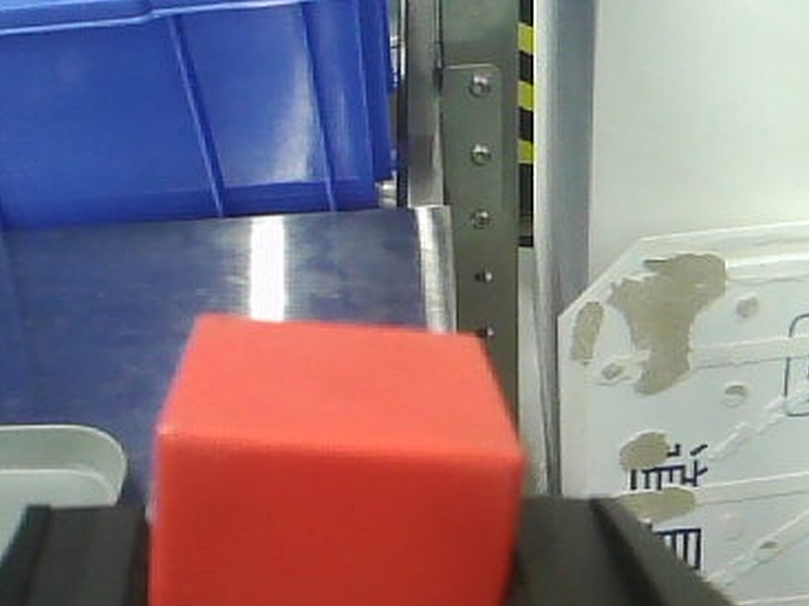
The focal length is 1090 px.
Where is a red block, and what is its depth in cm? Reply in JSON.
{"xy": [342, 461], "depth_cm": 9.2}
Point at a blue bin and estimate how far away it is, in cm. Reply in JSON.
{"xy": [199, 73], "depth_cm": 56.7}
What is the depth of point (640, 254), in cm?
83.3
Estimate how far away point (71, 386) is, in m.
0.49
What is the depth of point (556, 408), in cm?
93.6
